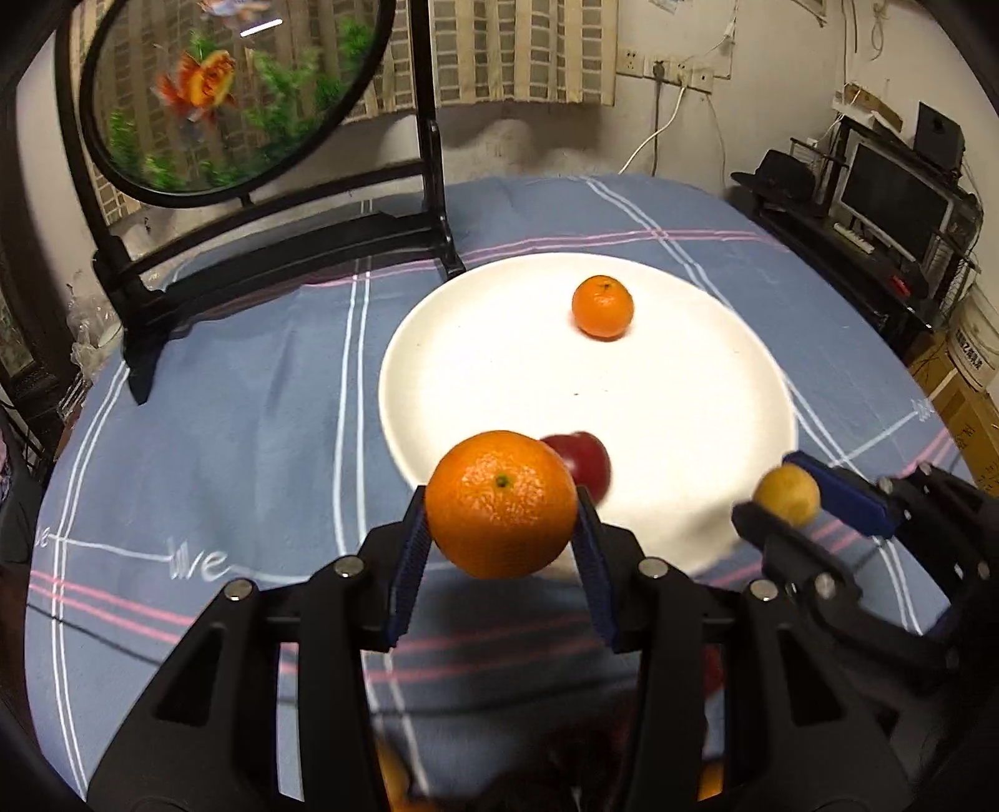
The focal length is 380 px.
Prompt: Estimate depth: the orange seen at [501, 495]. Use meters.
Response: 0.094 meters

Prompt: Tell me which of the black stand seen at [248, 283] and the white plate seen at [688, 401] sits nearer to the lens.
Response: The white plate

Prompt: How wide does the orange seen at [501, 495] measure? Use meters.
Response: 0.041 meters

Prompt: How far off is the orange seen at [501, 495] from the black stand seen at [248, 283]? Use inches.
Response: 13.7 inches

